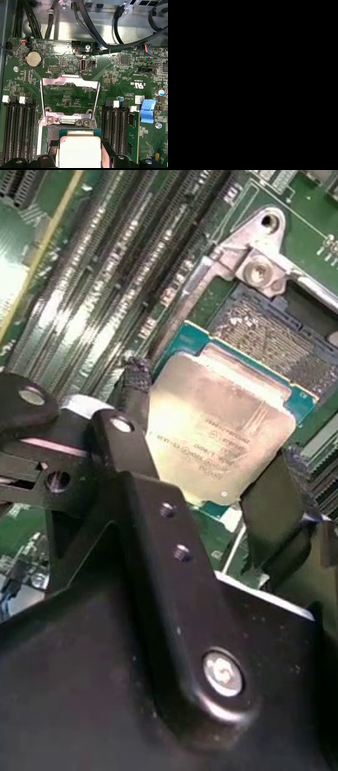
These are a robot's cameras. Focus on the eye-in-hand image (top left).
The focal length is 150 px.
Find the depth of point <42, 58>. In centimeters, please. ~19.3 cm.
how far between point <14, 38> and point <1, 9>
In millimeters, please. ~36 mm.
